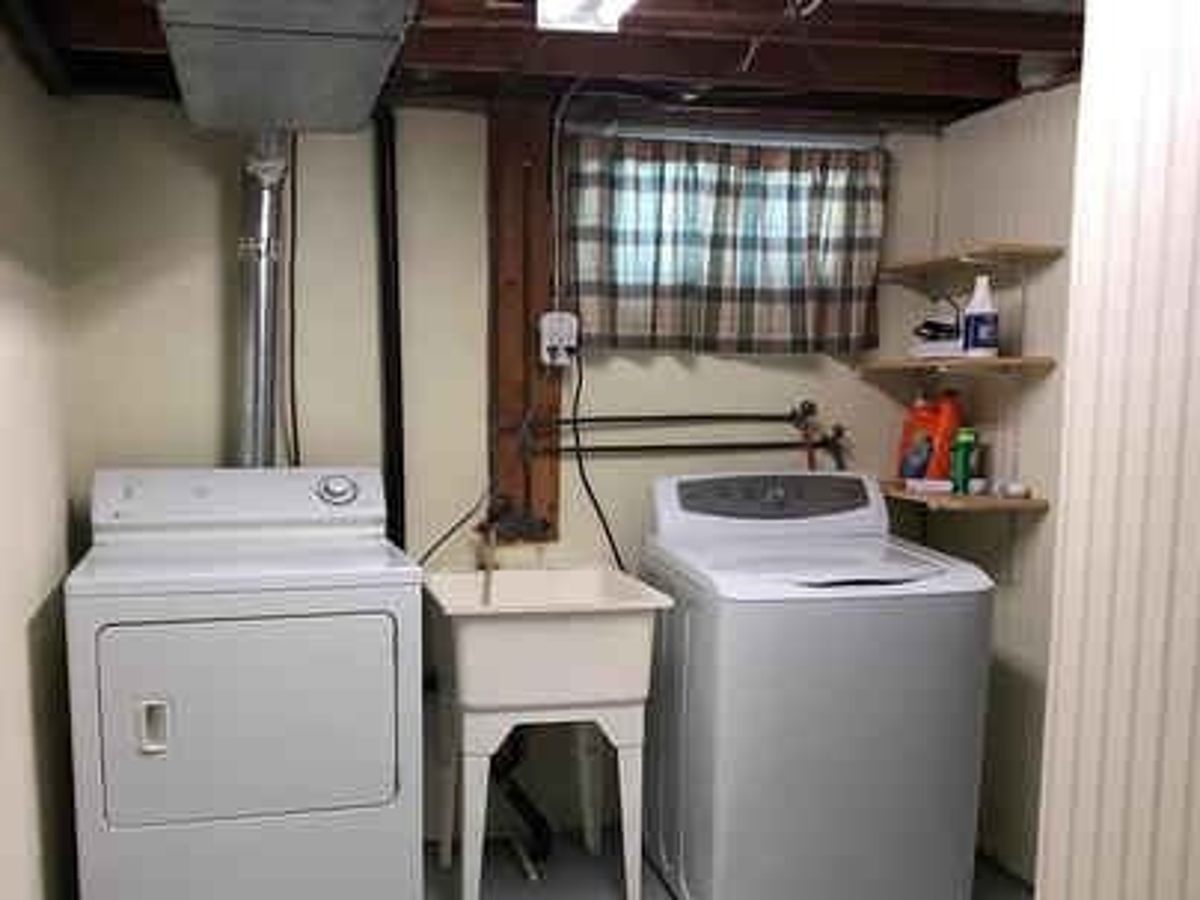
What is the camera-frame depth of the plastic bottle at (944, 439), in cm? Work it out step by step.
Opposite edges: (951, 391), (939, 479)
True size across the line of sight ≈ 24.8 cm
Size in pixels = √((951 - 939)² + (479 - 391)²) = 89 px
Focal length ≈ 1180 px
Distance from the camera = focal length × true size / size in pixels = 1180 × 24.8 / 89 = 328.8 cm
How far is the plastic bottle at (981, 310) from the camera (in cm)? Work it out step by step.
Opposite edges: (979, 274), (979, 355)
True size across the line of sight ≈ 21.3 cm
Size in pixels = 355 - 274 = 81 px
Distance from the camera = focal length × true size / size in pixels = 1180 × 21.3 / 81 = 310.3 cm
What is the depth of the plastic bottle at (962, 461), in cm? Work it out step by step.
Opposite edges: (967, 427), (959, 494)
True size across the line of sight ≈ 18.6 cm
Size in pixels = √((967 - 959)² + (494 - 427)²) = 67 px
Distance from the camera = focal length × true size / size in pixels = 1180 × 18.6 / 67 = 327.6 cm
